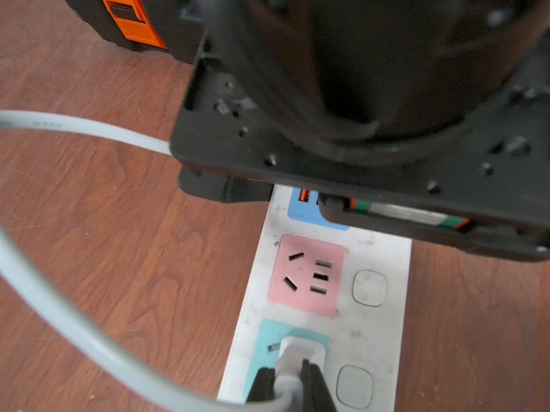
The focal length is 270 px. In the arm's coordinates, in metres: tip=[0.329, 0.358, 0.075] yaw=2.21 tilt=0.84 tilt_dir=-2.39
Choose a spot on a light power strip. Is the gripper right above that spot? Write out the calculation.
Light power strip: at (374, 335)
Spot straight below the gripper: (294, 385)
Error right in the picture: about 0.033 m
Error up in the picture: about 0.016 m
Picture right, in the arm's axes = (cos(yaw), sin(yaw)) = (cos(2.21), sin(2.21)) = (-0.597, 0.803)
Picture up, in the arm's axes = (-sin(yaw), cos(yaw)) = (-0.803, -0.597)
Move = error right * picture right + error up * picture up = 0.033 * (-0.597, 0.803) + 0.016 * (-0.803, -0.597) = (-0.033, 0.017) m
Goal = tip + move = (0.329, 0.358) + (-0.033, 0.017) = (0.296, 0.375) m
Distance to move = sqrt((-0.033)^2 + 0.017^2) = 0.037 m
Lined up (within 0.02 m)? 0.037 >= 0.02, so no
